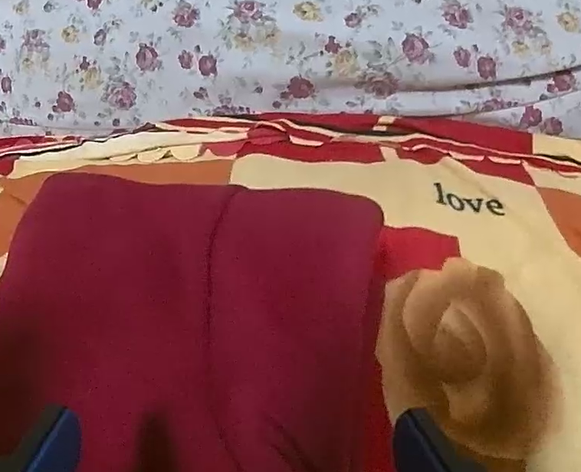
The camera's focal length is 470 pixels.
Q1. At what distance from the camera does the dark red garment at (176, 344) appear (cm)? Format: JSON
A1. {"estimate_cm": 16.4}

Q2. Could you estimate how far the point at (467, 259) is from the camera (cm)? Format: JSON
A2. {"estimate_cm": 27.4}

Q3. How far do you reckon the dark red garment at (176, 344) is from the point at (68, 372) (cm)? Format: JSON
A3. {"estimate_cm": 4.4}

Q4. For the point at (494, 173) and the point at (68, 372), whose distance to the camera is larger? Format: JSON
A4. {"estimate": "point at (494, 173)"}

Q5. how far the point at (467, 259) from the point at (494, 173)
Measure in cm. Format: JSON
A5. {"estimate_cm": 12.4}

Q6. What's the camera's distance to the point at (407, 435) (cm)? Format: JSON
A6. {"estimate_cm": 9.8}

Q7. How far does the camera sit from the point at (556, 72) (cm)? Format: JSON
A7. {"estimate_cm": 38.5}

